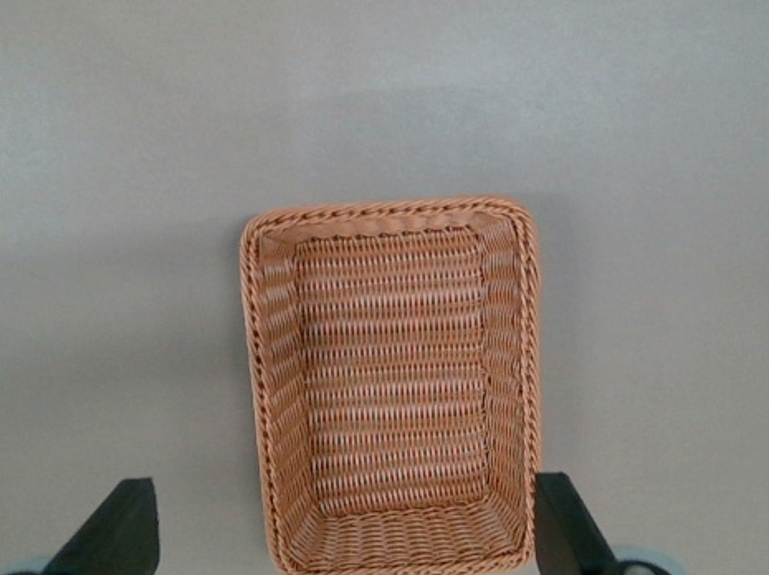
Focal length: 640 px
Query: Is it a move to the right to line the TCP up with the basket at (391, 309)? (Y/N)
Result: Y.
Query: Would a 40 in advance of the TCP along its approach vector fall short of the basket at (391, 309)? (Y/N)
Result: N.
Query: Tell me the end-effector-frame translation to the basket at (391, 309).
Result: Right by 0.6 in; down by 1.6 in; forward by 16.6 in.
